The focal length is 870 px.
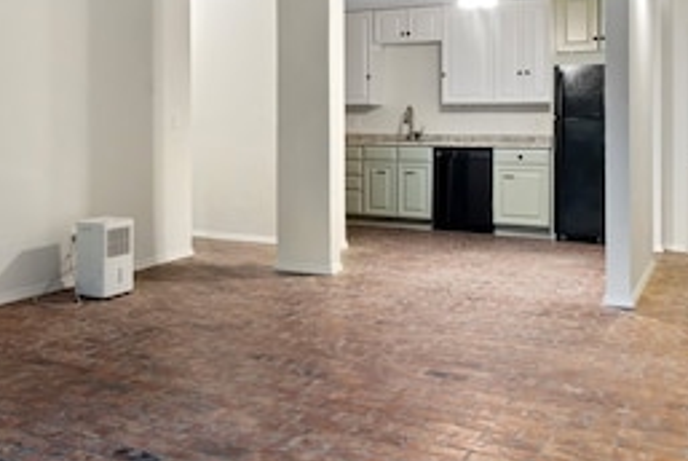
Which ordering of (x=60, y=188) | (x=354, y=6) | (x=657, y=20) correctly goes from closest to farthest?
(x=60, y=188)
(x=657, y=20)
(x=354, y=6)

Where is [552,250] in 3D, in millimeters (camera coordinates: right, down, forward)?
(1796, 154, 8253)

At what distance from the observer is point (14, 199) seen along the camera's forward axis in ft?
17.7

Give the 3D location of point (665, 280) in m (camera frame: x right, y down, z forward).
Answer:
(2.24, 0.33, 6.80)

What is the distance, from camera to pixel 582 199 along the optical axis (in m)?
8.80

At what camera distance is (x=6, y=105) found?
17.3 feet

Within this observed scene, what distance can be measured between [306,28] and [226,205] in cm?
252

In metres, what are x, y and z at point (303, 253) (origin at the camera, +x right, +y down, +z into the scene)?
(-0.33, 0.17, 6.79)

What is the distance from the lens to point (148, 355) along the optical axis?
14.4 ft

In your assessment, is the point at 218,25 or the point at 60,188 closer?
the point at 60,188

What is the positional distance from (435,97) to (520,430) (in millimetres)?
6608

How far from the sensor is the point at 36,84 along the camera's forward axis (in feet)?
18.1

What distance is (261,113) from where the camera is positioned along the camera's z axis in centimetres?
830

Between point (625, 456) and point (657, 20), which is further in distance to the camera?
point (657, 20)

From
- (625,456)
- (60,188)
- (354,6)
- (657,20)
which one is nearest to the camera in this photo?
(625,456)

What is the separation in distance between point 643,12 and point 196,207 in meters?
4.37

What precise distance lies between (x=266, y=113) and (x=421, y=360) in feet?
14.3

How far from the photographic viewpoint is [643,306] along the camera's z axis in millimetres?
5811

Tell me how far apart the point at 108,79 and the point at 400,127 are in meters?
4.30

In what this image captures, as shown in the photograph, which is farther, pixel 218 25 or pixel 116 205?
pixel 218 25

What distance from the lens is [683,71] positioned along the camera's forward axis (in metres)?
7.93

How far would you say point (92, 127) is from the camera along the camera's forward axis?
6.10 meters

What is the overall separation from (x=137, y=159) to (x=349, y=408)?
3.58 meters
